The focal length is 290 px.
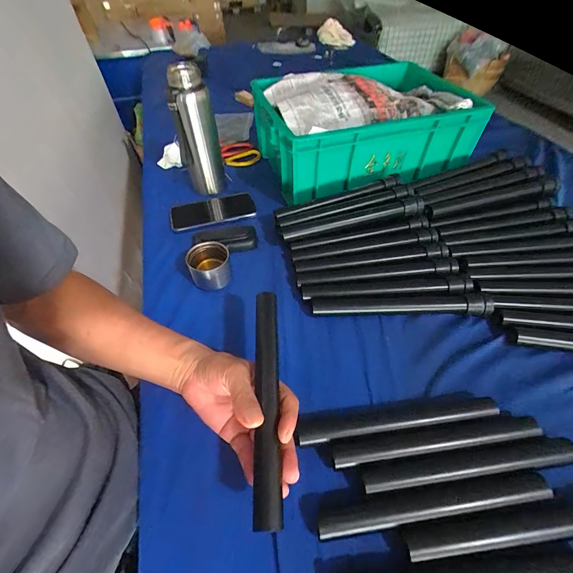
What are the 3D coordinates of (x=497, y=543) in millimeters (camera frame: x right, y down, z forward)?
(182, 222, 254)

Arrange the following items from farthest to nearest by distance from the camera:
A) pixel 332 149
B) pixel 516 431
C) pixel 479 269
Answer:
1. pixel 332 149
2. pixel 479 269
3. pixel 516 431

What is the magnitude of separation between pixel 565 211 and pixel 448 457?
505 mm

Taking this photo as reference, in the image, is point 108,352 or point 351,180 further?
point 351,180

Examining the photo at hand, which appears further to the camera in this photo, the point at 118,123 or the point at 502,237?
the point at 118,123

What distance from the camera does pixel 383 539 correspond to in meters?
0.262

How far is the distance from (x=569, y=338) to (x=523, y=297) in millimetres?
69

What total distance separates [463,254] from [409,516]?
1.231 feet

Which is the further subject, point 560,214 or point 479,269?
point 560,214

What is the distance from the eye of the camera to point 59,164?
48.82 inches

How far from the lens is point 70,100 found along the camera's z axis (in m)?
1.164

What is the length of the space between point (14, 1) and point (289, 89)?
43.62 inches

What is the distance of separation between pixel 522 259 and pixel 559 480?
0.311 meters

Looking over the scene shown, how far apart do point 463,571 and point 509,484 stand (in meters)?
0.089

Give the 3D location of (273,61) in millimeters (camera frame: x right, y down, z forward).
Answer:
(-48, -823, 1075)

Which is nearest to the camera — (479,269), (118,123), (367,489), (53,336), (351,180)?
(367,489)

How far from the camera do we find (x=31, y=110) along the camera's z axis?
113.4cm

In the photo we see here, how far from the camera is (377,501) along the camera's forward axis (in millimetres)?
277

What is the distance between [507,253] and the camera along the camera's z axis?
1.548ft

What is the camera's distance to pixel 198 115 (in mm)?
514

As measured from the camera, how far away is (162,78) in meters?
1.269

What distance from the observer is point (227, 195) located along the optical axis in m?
0.621

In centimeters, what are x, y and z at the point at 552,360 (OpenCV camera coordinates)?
(33.2, 9.3, 36.9)
